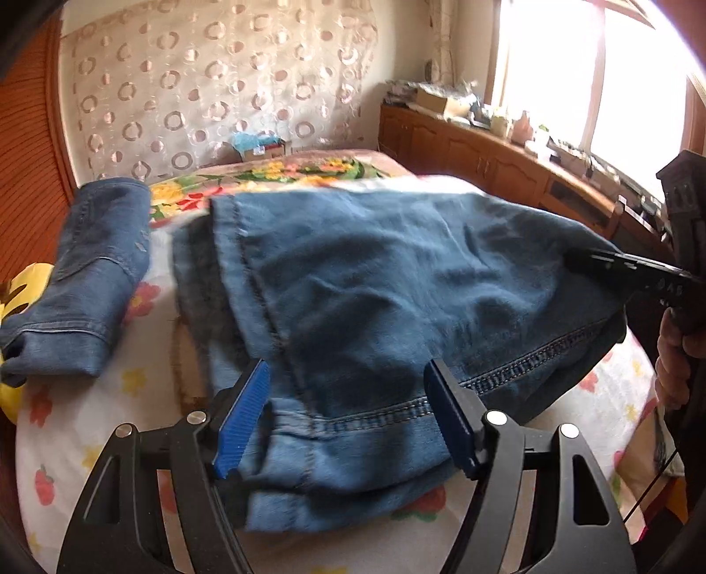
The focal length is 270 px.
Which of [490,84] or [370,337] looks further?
[490,84]

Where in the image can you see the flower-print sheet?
(80, 411)

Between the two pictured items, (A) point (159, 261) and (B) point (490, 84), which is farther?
(B) point (490, 84)

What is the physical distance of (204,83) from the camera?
119.0 centimetres

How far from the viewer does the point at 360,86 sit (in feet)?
5.22

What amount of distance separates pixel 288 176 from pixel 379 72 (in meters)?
1.39

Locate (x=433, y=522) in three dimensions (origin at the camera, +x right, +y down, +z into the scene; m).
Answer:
(0.044, 0.115, 0.097)

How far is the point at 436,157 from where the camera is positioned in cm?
153.3

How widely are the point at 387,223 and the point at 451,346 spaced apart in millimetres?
91

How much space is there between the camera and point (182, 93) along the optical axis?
45.87 inches

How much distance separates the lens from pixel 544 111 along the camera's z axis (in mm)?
1064

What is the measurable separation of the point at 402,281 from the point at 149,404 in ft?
0.57

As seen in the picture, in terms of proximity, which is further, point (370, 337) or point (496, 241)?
point (496, 241)

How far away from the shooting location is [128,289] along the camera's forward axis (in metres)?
0.17

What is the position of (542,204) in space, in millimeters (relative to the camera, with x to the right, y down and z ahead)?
(947, -441, 1004)

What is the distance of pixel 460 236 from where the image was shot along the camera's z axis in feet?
0.59

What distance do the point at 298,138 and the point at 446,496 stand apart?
6.850 ft

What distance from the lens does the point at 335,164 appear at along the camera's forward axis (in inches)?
47.18
